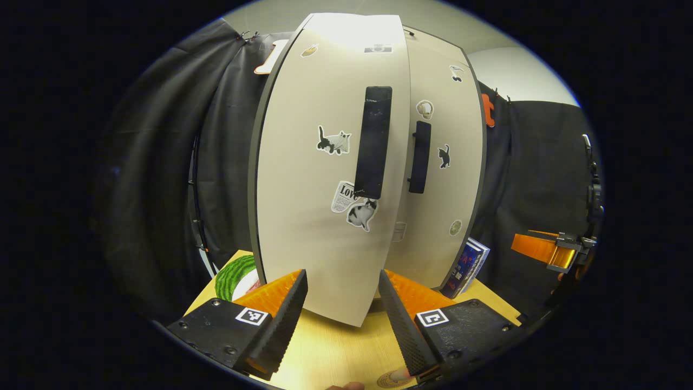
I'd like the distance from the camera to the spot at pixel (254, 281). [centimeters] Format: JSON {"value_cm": 39.2}
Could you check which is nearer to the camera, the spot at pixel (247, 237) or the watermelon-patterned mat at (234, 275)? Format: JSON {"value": "watermelon-patterned mat at (234, 275)"}
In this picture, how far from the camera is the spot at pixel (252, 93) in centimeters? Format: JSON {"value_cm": 52.7}
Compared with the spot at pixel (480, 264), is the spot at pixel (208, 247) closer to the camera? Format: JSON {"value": false}
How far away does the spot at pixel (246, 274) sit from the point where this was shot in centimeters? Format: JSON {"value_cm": 38.1}
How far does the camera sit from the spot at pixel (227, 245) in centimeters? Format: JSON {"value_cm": 61.1}
